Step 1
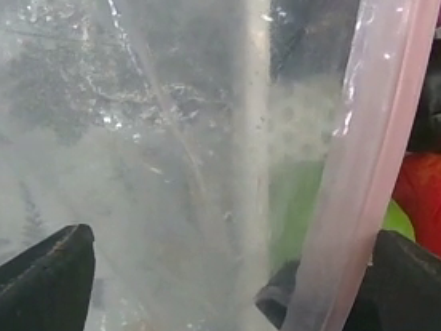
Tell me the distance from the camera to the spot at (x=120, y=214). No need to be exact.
About 30 cm

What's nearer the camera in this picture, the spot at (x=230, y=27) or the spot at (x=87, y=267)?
The spot at (x=87, y=267)

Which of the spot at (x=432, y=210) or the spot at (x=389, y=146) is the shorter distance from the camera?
The spot at (x=389, y=146)

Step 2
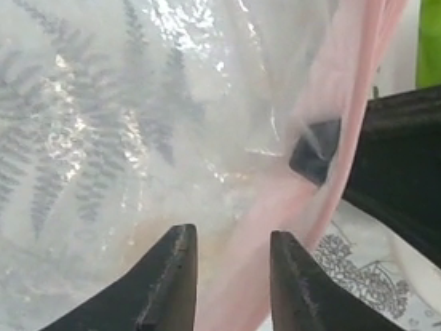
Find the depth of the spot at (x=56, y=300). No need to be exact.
About 28 cm

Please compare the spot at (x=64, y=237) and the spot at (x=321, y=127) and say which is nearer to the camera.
The spot at (x=321, y=127)

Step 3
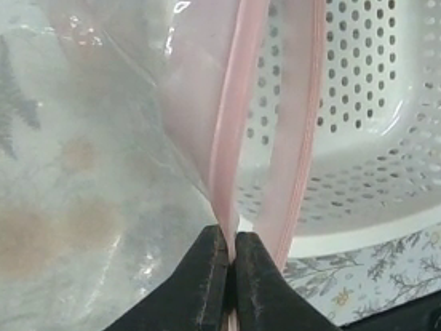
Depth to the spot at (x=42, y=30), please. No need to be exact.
About 32 cm

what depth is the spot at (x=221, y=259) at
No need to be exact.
About 12 cm

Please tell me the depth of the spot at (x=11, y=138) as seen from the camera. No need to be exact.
About 32 cm

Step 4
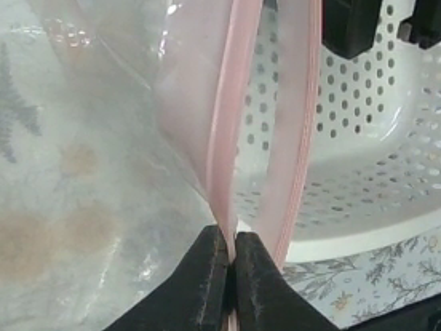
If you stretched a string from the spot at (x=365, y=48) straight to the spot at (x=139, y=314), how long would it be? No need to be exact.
About 23 cm

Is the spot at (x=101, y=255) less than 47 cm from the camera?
Yes

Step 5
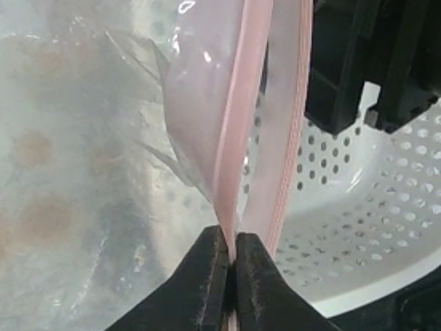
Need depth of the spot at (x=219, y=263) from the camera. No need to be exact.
About 12 cm

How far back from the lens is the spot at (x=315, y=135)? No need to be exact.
About 42 cm

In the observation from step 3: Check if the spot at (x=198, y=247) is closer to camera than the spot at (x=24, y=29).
Yes

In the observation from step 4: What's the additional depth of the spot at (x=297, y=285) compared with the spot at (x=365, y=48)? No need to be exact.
About 14 cm

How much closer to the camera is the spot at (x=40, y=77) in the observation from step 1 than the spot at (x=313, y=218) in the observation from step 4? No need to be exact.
6 cm

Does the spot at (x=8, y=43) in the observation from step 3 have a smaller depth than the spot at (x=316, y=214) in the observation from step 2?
No

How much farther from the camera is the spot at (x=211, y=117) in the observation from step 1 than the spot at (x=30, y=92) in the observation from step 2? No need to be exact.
5 cm

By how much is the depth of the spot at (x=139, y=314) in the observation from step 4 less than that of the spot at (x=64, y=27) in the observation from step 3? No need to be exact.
23 cm

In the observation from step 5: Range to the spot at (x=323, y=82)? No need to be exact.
About 30 cm

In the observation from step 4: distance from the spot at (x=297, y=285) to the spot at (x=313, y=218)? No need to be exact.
About 10 cm

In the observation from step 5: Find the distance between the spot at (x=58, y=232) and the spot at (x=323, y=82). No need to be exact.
About 16 cm

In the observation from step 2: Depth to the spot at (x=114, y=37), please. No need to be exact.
About 26 cm

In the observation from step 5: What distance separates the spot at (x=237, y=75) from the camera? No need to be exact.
About 12 cm

